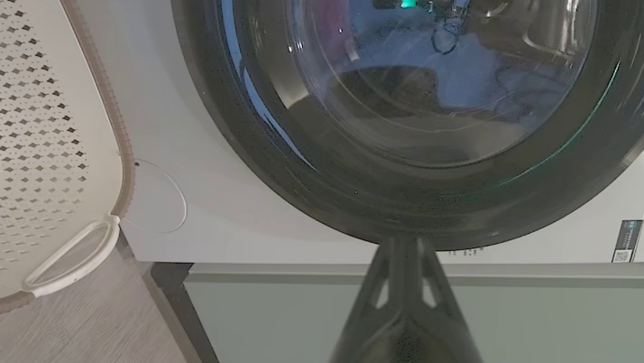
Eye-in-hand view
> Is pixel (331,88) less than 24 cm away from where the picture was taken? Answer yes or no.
no
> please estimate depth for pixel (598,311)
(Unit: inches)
It's 21.3 in away.
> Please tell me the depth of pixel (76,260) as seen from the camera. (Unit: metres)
Approximately 0.456 m.
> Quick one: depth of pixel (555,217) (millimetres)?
Roughly 452 mm.
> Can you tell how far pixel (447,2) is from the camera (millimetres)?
431 mm.
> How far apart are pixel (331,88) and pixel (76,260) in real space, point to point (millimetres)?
Roughly 296 mm.
